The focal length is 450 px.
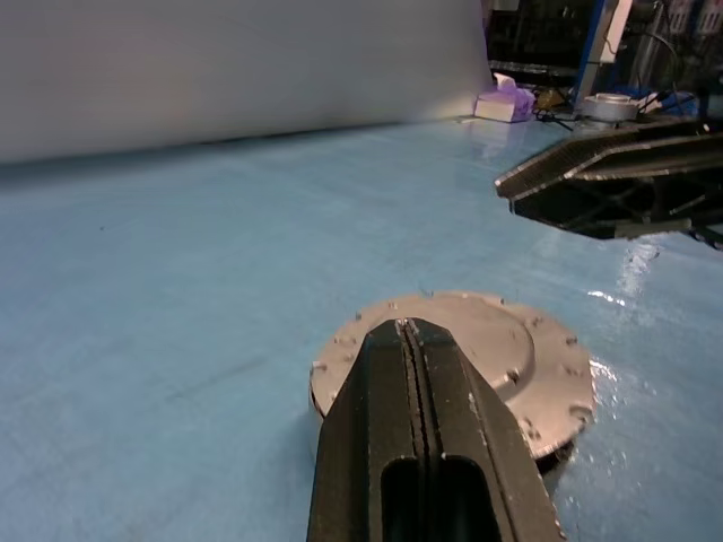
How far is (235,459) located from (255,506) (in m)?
0.02

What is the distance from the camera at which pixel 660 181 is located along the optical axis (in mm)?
112

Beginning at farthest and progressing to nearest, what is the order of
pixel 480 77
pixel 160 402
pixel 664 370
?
pixel 480 77 > pixel 664 370 > pixel 160 402

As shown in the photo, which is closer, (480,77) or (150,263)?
(150,263)

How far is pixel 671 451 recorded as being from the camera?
182mm

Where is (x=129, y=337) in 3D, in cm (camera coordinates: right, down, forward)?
(-11.3, 3.0, 21.4)

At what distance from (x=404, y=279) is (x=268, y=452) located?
0.496ft

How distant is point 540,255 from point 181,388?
0.26 metres

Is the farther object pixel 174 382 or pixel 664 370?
pixel 664 370

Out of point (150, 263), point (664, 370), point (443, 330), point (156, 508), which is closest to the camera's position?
point (443, 330)

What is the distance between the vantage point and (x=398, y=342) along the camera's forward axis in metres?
0.08

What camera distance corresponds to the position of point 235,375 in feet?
0.65

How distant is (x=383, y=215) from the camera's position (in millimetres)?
381

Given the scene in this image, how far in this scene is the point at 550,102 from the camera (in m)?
0.95

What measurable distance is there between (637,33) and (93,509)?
3.507ft

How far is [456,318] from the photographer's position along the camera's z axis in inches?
5.86

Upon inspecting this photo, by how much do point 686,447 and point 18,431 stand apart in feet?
0.86

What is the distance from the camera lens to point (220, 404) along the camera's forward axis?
18.3 centimetres

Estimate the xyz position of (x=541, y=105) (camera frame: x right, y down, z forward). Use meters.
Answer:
(0.373, -0.354, 0.925)

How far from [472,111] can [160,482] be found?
0.86m

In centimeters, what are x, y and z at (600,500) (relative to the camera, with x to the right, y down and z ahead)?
(8.5, 8.2, 15.9)

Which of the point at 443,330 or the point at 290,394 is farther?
the point at 290,394

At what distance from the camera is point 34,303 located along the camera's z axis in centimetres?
23.1
